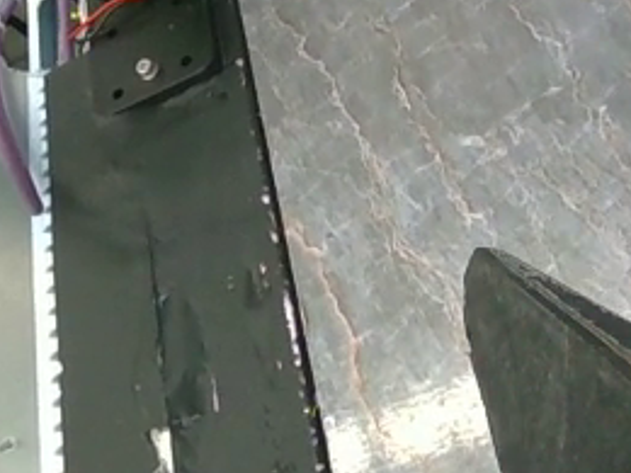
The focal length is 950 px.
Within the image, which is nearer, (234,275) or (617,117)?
(617,117)

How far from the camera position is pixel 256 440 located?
1.221 feet

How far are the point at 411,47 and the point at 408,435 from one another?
0.161 m

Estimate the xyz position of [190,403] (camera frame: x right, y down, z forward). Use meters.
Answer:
(-0.051, 0.067, 0.389)

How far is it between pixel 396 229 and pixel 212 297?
8.4cm

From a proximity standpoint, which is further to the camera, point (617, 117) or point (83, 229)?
point (83, 229)

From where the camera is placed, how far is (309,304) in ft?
1.260

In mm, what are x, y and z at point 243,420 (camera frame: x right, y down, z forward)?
(-29, 71, 377)

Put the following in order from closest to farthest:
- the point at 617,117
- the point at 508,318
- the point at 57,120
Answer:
the point at 508,318 < the point at 617,117 < the point at 57,120

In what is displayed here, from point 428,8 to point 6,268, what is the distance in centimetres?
23.8

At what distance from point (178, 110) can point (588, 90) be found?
18.7 cm

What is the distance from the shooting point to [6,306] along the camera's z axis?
0.452 metres

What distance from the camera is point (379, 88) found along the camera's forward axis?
406 millimetres

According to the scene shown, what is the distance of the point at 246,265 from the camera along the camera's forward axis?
15.82 inches

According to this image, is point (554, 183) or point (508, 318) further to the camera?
point (554, 183)

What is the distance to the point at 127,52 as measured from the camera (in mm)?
468

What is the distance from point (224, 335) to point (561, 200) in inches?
5.61

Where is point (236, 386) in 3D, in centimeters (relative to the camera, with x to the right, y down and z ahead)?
(-3.2, 5.9, 38.4)

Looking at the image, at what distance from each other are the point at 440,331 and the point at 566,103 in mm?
98

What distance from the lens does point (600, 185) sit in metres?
0.350

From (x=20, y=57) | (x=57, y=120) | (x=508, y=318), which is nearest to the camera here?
(x=508, y=318)

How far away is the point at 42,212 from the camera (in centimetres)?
46.3

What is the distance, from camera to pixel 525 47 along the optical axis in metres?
0.383
